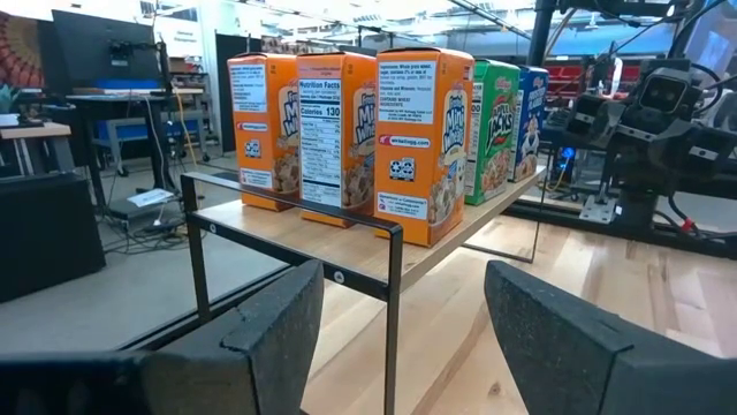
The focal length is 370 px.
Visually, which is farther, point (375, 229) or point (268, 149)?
point (268, 149)

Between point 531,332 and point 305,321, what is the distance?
1.99 inches

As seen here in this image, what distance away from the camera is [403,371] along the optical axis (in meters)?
0.343

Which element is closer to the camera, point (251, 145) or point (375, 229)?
point (375, 229)

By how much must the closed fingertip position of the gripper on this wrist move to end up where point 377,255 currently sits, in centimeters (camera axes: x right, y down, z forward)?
(-0.7, 0.9, 13.0)

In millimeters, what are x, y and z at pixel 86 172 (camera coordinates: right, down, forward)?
(-2310, -314, 2992)

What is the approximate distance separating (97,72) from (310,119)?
3169mm

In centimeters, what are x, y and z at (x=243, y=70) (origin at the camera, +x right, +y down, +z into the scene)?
(-9.8, -10.7, 28.5)

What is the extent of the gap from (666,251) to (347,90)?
24.75 inches

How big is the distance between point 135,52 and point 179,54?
6.145ft

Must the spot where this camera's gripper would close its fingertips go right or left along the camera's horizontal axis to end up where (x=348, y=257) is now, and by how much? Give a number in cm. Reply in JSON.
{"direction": "left", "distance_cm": 2.5}

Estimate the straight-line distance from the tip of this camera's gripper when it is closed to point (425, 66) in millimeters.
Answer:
146

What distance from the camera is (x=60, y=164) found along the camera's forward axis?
226.6 centimetres

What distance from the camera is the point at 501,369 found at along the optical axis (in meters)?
0.348

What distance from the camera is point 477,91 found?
1.010 feet

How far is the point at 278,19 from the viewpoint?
16.675 ft

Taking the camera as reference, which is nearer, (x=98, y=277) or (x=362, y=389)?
(x=362, y=389)

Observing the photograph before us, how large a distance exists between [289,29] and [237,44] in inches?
33.05

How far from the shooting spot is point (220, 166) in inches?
192.57

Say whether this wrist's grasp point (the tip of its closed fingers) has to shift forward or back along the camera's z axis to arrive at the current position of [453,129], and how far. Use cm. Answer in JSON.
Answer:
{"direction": "forward", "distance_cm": 13.7}

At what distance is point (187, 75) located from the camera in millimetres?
4527

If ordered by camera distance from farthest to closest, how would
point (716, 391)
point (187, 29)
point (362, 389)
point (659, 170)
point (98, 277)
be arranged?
point (187, 29)
point (98, 277)
point (659, 170)
point (362, 389)
point (716, 391)

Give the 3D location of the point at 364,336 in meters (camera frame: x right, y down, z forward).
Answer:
(-0.008, 0.130, 0.390)

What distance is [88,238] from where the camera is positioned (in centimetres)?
217.0

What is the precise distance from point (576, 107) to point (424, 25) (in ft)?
16.595

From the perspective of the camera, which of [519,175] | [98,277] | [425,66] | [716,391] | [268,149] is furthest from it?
[98,277]

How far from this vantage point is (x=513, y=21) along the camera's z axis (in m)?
4.755
